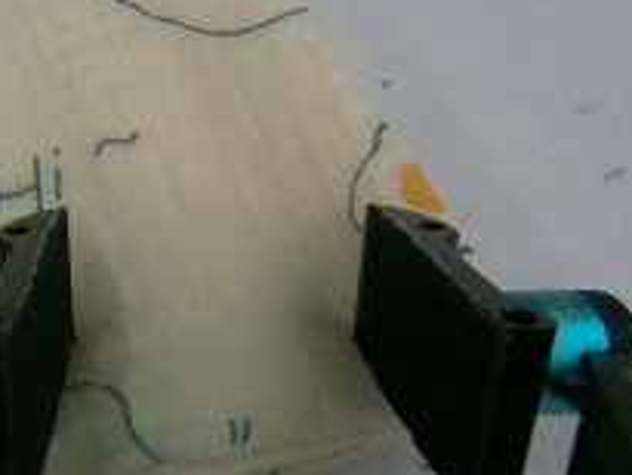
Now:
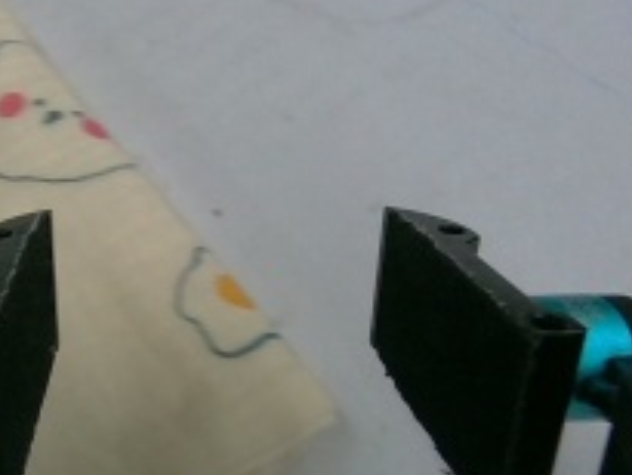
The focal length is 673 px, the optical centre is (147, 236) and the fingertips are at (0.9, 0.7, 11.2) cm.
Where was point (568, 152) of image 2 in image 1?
out of view
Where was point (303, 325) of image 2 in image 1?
[486, 233]
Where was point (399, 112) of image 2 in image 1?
[619, 2]
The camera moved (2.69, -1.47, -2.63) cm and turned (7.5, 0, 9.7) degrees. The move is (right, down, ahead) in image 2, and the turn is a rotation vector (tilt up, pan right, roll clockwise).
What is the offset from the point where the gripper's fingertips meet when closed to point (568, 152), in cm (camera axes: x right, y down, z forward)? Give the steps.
Same point in image 1: out of view, so can't triangulate
Depth ≈ 16.1 cm
Right of the camera = (x − centre x) × depth ÷ focal length = (568 − 147) × 16.1 ÷ 673 = 10.1 cm
Down from the camera = (y − centre y) × depth ÷ focal length = (152 − 236) × 16.1 ÷ 673 = -2.0 cm
From the fingertips = (right, down, depth) − fingertips = (10.1, -2.0, 16.1) − (0.9, 0.7, 11.2) = (9.2, -2.7, 4.9) cm
Between the fingers? no
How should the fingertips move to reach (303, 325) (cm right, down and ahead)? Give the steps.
Same point in image 1: (486, 233)
Lens distortion: small
Corrected for the turn = (486, 233) rotated by (-7.5, 0, -9.7) degrees = (489, 264)
Disparity in x = 489 − 303 = 186 px
Pixels from centre = 489 − 147 = 342 px
Depth = (focal length × move right − pixels from centre × move ahead) ÷ disparity = (673 × 2.69 − 342 × (-2.63)) ÷ 186 = (1810.37 − (-899.46)) ÷ 186 = 2709.83 ÷ 186 = 14.6 cm
Right of the camera = (x − centre x) × depth ÷ focal length = (303 − 147) × 14.6 ÷ 673 = 3.4 cm
Down from the camera = (y − centre y) × depth ÷ focal length = (325 − 236) × 14.6 ÷ 673 = 1.9 cm
From the fingertips = (right, down, depth) − fingertips = (3.4, 1.9, 14.6) − (0.9, 0.7, 11.2) = (2.5, 1.2, 3.4) cm
Between the fingers? no
